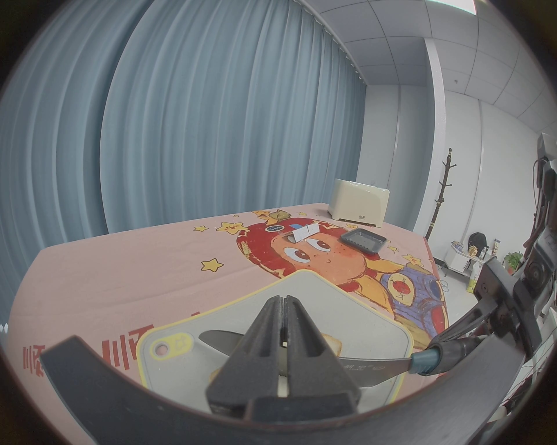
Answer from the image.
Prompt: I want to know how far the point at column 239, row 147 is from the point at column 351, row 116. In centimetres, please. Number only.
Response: 185.7

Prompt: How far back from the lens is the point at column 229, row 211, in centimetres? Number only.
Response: 103.6

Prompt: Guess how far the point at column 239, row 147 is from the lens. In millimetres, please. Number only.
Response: 921

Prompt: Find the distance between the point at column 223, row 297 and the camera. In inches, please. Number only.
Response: 6.9

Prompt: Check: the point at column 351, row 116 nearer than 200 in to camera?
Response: yes

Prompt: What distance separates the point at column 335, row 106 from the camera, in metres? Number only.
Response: 1.454

